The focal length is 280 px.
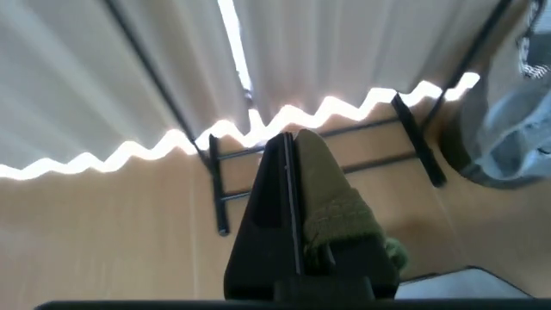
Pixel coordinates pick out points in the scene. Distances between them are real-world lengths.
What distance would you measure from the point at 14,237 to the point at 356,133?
1321 millimetres

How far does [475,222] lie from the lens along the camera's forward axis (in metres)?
0.892

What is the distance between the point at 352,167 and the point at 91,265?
37.64 inches

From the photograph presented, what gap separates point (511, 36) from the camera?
0.687 metres

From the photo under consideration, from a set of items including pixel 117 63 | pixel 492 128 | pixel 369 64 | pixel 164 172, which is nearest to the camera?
pixel 492 128

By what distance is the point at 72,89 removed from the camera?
846 mm

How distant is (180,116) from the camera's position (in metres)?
0.695

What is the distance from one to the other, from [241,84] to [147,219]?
581mm

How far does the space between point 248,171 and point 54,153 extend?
0.736m

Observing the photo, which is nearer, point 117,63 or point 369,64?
point 117,63

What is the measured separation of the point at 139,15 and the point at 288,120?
0.634 meters

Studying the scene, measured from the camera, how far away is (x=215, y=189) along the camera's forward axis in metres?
0.998

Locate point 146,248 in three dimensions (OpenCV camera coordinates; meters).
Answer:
(-0.437, 0.321, 0.954)

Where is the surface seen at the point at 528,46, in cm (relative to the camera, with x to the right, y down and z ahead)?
(55.0, -23.5, 62.0)

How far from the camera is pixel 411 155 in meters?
1.013

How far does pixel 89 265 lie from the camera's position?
943mm

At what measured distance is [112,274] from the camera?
36.29 inches

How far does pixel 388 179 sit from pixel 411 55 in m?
0.427

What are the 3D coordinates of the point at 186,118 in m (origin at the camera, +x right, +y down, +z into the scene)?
(-0.316, -0.127, 1.005)

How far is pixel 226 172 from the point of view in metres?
1.059

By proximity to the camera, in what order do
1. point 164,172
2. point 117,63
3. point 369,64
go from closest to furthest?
point 117,63 < point 369,64 < point 164,172

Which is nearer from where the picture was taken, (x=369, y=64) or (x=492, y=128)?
(x=492, y=128)

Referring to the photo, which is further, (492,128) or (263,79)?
(263,79)
